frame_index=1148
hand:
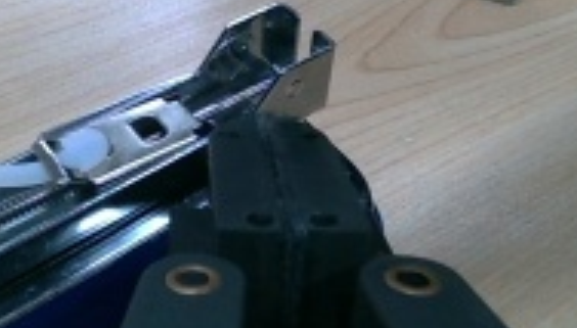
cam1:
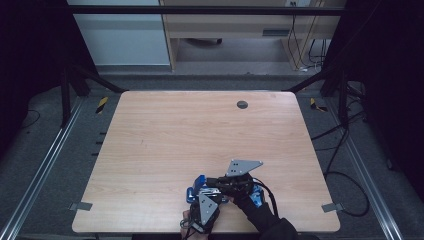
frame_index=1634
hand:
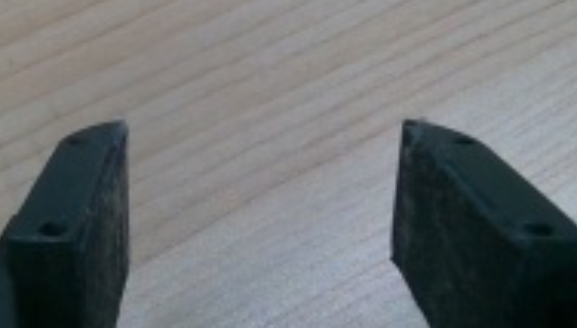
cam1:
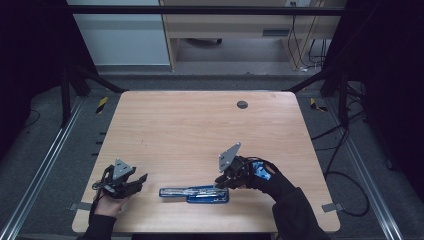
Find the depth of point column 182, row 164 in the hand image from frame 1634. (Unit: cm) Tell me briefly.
15.5 centimetres.

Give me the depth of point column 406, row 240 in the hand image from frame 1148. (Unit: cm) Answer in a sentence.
That's 13.4 centimetres.

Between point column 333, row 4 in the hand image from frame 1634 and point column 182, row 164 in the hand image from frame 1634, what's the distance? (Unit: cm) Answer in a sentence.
It's about 6.2 centimetres.

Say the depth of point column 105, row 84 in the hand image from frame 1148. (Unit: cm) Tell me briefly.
Somewhere near 15.9 centimetres.

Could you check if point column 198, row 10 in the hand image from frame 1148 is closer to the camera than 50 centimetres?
Yes

